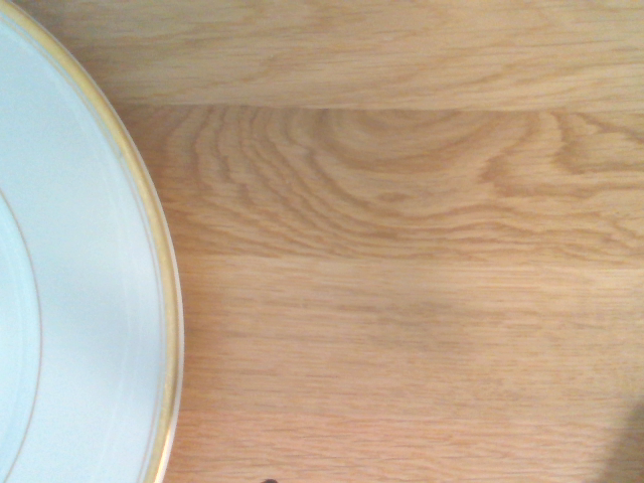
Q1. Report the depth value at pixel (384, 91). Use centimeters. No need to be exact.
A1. 20 cm.

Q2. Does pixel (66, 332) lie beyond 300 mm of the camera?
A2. No.

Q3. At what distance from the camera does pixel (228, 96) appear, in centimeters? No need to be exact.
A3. 20 cm.

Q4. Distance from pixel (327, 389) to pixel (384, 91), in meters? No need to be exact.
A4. 0.10 m.

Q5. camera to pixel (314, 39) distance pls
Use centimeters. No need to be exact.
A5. 20 cm.

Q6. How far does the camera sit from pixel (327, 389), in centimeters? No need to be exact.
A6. 19 cm.

